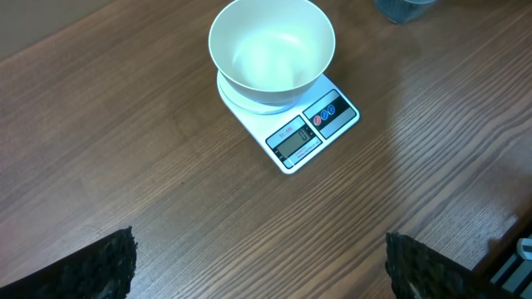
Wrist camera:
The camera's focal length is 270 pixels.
Tell me whether the jaws would still fall short of the small white scale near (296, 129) once pushed 70 centimetres along their axis. (yes/no)
no

Tell me whether the jaws would still fall short of the white bowl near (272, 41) once pushed 90 centimetres along their axis. (yes/no)
no

What is the up/down distance the TCP must travel in the tool frame to align with the white bowl? Reply in plain English.
Approximately 3.9 centimetres up.

What left-right shift would put the TCP in line with the white bowl? Reply in plain English.
0.9 centimetres right, more or less.

How far left or right should I steer the arm to line up with the small white scale? Reply in plain English.
Probably 4.4 centimetres right.

